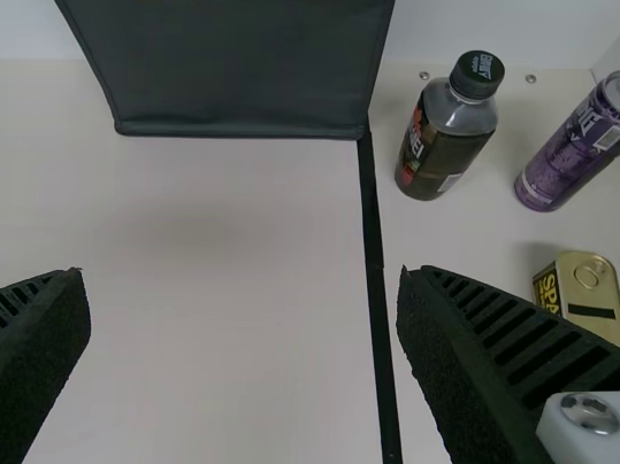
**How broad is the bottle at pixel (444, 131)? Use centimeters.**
The bottle at pixel (444, 131): about 7.3 cm.

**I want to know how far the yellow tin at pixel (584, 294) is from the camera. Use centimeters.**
About 41.5 cm from the camera.

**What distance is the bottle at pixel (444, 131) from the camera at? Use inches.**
The bottle at pixel (444, 131) sits about 15.8 in away.

